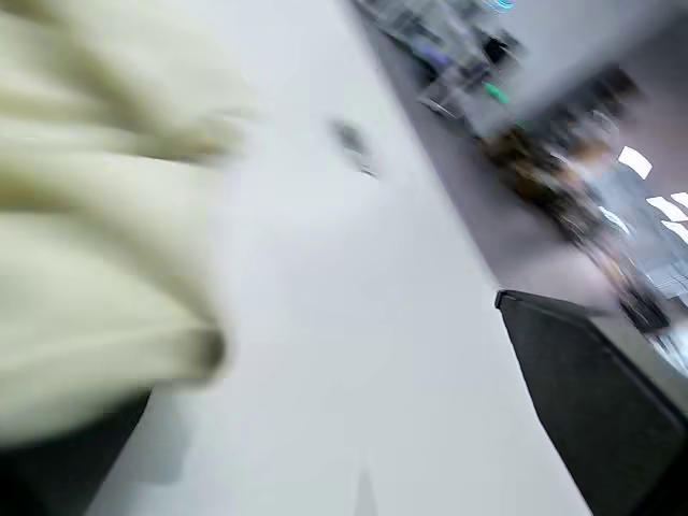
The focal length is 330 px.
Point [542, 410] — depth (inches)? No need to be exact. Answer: 3 in
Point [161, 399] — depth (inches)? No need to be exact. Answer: 4 in
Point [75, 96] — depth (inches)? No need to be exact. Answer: 5 in
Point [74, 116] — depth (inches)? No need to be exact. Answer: 5 in
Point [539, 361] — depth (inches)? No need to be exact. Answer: 3 in
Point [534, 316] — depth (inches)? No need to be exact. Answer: 3 in
